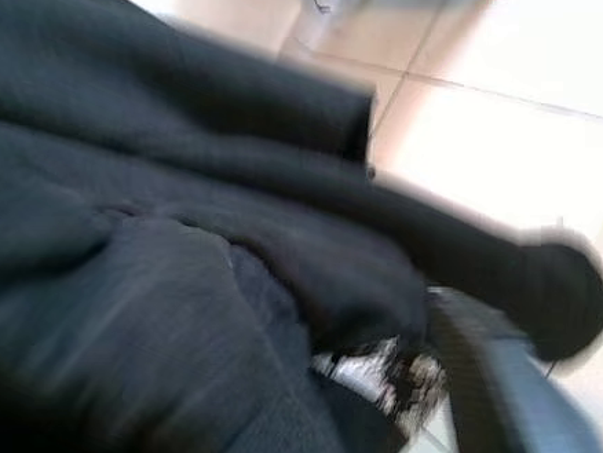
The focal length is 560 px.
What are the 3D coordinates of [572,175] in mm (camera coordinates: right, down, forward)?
(408, -77, 847)

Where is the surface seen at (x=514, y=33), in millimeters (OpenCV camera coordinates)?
(378, -344, 998)

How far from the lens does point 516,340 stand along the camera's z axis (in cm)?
8.5

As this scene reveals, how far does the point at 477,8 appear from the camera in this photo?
107.5cm

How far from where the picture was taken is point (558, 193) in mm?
853

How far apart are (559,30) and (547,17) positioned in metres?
0.041

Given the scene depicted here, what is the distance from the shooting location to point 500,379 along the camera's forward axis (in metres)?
0.076

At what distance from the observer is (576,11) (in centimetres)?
92.8

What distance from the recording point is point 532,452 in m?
0.066

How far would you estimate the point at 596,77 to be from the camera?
0.871 meters

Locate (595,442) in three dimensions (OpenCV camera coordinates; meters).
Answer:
(0.038, 0.028, 0.073)

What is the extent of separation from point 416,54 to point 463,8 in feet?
0.397

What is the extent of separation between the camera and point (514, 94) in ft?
3.146

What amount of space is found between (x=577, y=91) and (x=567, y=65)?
54 millimetres

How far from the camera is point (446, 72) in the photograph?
1.077m
